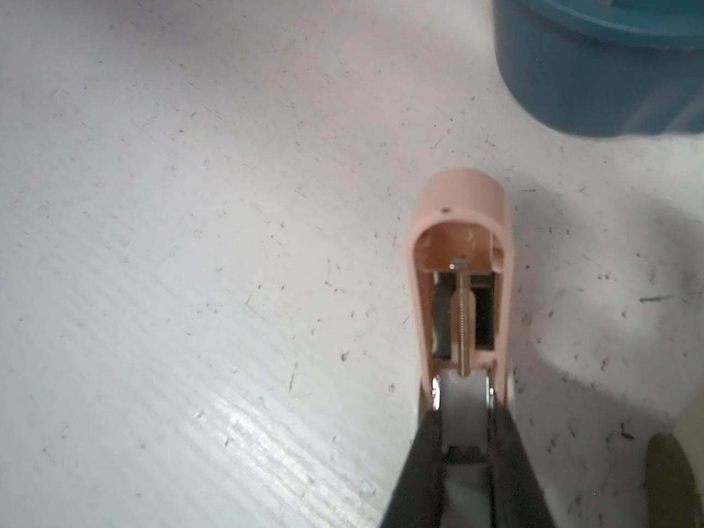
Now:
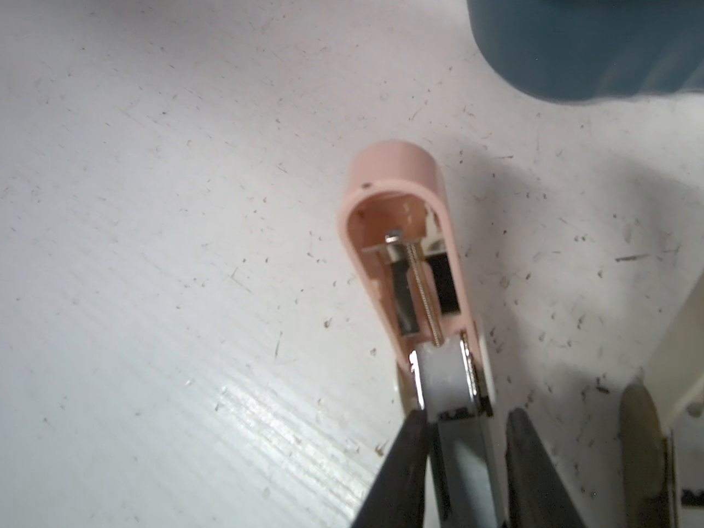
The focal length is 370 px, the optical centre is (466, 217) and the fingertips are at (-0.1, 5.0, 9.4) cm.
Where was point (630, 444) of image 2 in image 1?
[657, 496]
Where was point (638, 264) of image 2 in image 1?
[662, 305]
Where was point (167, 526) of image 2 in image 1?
out of view
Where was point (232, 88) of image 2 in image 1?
[251, 108]
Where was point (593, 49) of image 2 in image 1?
[625, 91]
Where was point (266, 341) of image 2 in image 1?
[280, 372]
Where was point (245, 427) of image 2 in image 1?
[256, 464]
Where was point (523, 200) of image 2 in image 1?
[546, 235]
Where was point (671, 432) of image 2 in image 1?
out of view
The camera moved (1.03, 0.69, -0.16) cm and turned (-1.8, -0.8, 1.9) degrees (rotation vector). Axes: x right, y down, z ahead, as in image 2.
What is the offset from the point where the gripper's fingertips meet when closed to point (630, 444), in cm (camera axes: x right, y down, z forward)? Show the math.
In image 1: (657, 496)
Lens distortion: small
Corrected for the turn = (657, 496) rotated by (1.8, 0.8, -1.9) degrees = (668, 474)
Shift in x = 668 - 630 = 38 px
Pixels from centre = 668 - 466 = 202 px
Depth = (focal length * move right - pixels from centre * move ahead) / shift = (370 * 1.03 - 202 * (-0.16)) / 38 = (381.1 - (-32.32)) / 38 = 413.42 / 38 = 10.9 cm
Right of the camera ~ 4.8 cm
Down from the camera ~ 6.3 cm
From the fingertips = (right, down, depth) - fingertips = (4.8, 6.3, 10.9) - (-0.1, 5.0, 9.4) = (4.9, 1.3, 1.5) cm
Between the fingers? maybe
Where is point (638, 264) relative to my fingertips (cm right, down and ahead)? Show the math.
In image 1: (662, 305)
Lens distortion: small
Corrected for the turn = (662, 305) rotated by (1.8, 0.8, -1.9) degrees = (670, 287)
Shift in x = 670 - 638 = 32 px
Pixels from centre = 670 - 466 = 204 px
Depth = (focal length * move right - pixels from centre * move ahead) / shift = (370 * 1.03 - 204 * (-0.16)) / 32 = (381.1 - (-32.64)) / 32 = 413.74 / 32 = 12.9 cm
Right of the camera = (x - centre x) * depth / focal length = (638 - 466) * 12.9 / 370 = 6.0 cm
Down from the camera = (y - centre y) * depth / focal length = (264 - 217) * 12.9 / 370 = 1.6 cm
From the fingertips = (right, down, depth) - fingertips = (6.0, 1.6, 12.9) - (-0.1, 5.0, 9.4) = (6.1, -3.4, 3.5) cm
Between the fingers? no
